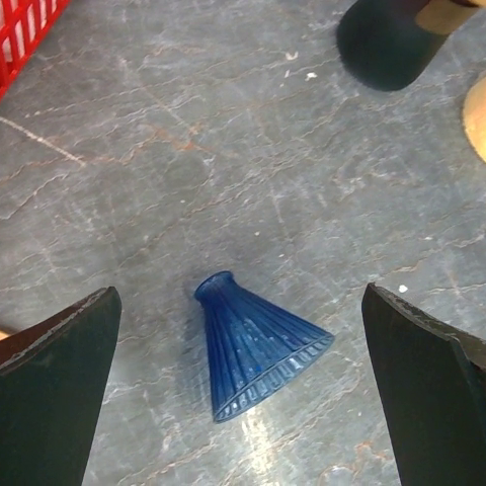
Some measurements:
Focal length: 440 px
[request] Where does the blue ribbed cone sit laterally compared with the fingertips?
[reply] 1.4 cm right.
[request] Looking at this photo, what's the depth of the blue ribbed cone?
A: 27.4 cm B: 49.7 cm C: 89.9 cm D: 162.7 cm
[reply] A: 27.4 cm
